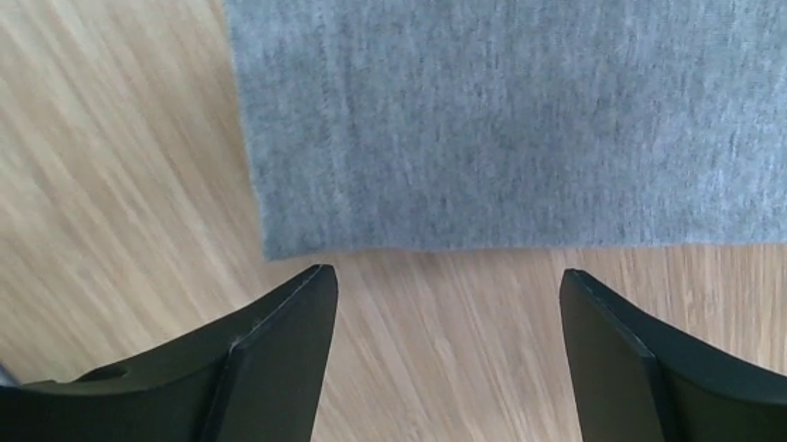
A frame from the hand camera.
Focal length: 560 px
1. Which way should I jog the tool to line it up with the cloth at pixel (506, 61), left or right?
right
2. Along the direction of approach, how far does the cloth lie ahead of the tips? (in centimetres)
4.3 cm
